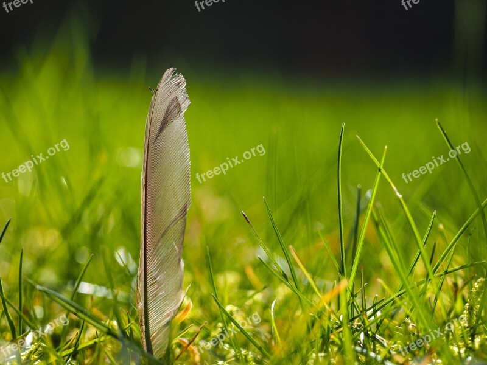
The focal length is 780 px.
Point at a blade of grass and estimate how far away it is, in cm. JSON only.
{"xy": [405, 212], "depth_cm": 25.6}
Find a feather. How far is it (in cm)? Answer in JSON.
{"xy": [163, 212], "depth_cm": 26.4}
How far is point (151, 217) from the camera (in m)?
0.26
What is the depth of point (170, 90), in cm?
25.7
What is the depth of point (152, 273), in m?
0.27
